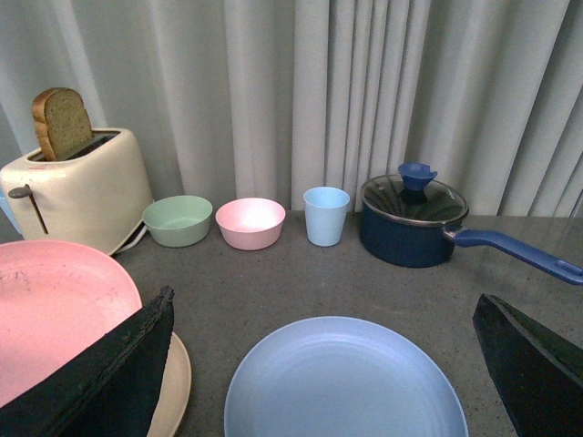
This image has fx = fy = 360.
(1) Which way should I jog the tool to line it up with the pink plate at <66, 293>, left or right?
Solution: left
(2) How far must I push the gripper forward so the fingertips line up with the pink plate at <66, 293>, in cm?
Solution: approx. 18.0 cm
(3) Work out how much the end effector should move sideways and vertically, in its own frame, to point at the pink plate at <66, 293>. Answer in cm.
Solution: 21.8 cm left, 15.5 cm down
